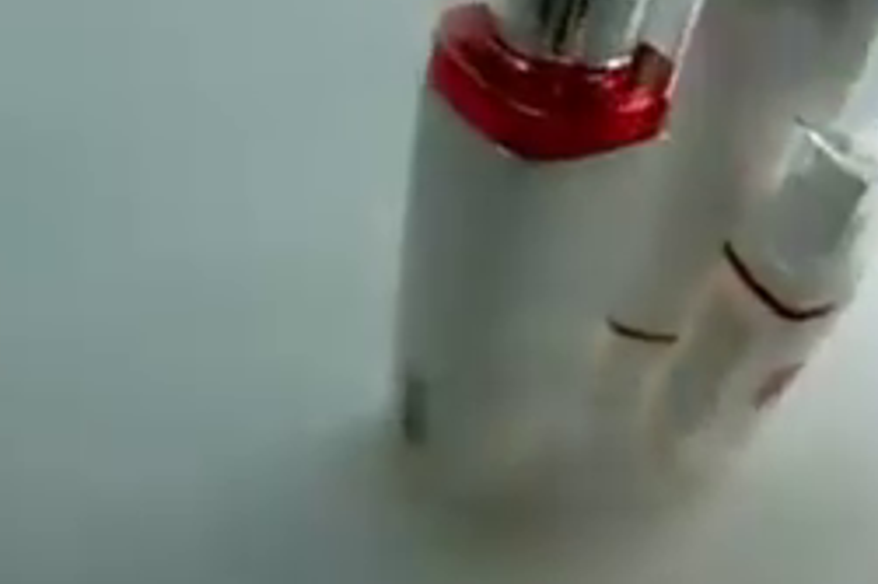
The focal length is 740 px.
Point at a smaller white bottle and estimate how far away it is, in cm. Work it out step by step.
Position in the image: (778, 292)
Endpoints: (717, 260), (827, 329)
Span in pixels = sqrt((827 - 717)^2 + (329 - 260)^2) = 130 px
True span: about 3.1 cm
Depth = focal length * true span / span in pixels = 740 * 3.1 / 130 = 17.6 cm
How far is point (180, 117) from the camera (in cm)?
29.3
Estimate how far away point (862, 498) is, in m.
0.23
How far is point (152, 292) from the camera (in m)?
0.23
